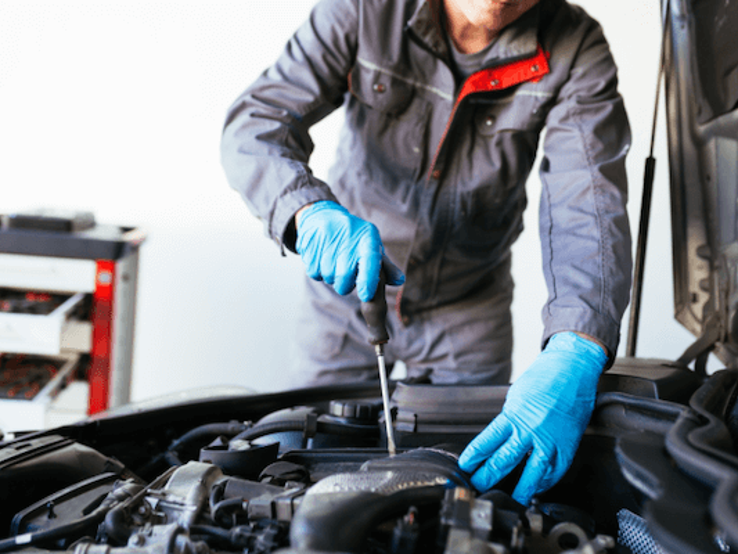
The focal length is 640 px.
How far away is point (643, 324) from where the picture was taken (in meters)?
2.74

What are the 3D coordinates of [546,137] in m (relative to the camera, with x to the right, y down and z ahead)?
(0.39, -0.30, 1.40)

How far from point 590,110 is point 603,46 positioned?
0.19 metres

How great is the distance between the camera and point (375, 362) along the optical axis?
169cm

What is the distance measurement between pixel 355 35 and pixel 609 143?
59 cm

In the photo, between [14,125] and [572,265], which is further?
[14,125]

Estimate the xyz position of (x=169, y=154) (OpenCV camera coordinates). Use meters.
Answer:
(-0.85, -0.52, 2.71)

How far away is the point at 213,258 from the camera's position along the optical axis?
2.80m

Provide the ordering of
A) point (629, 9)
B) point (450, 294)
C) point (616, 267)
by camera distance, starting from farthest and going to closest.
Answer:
1. point (629, 9)
2. point (450, 294)
3. point (616, 267)

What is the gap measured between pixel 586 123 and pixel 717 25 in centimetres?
28

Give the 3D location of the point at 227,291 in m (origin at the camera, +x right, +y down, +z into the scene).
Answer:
(-0.62, 0.06, 2.82)

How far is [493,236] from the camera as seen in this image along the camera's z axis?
65.0 inches

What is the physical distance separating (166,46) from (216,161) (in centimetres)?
50

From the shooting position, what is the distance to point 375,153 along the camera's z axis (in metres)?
1.56

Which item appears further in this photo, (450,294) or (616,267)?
(450,294)

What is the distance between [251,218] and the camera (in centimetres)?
276

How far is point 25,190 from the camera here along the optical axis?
2.73 meters

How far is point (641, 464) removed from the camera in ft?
2.04

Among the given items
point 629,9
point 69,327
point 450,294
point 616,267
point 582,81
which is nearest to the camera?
point 616,267

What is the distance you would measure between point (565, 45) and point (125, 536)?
1263 millimetres

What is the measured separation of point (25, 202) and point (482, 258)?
6.85ft

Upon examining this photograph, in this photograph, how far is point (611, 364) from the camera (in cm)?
109

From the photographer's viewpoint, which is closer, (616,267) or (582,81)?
(616,267)
